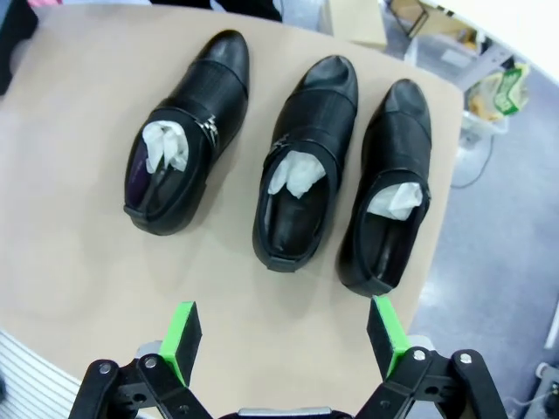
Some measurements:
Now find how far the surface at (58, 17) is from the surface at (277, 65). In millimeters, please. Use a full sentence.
The straight-line distance between the surface at (277, 65) and the surface at (58, 17) is 440 millimetres.

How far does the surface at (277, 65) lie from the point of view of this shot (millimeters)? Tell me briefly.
The depth at the surface at (277, 65) is 393 millimetres.

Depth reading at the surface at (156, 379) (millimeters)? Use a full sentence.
The range from the camera to the surface at (156, 379) is 84 millimetres.

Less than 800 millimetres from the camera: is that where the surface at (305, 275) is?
yes

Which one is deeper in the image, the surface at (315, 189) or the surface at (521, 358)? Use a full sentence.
Measured from the camera, the farther of the surface at (521, 358) and the surface at (315, 189) is the surface at (521, 358).

